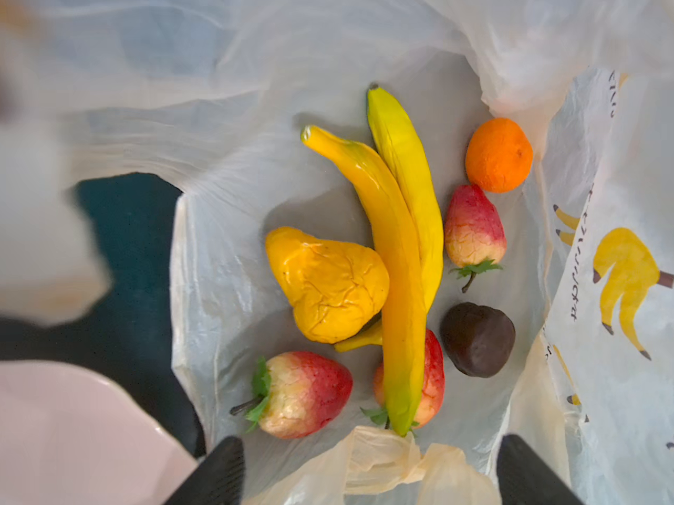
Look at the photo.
[request] Give your best guess for how wide the lumpy yellow fruit near [327, 282] is. [m] No need to be exact. Write "unknown" for anything that's not in the picture.
[reply] 0.06
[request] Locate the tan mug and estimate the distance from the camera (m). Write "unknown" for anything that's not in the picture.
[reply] unknown
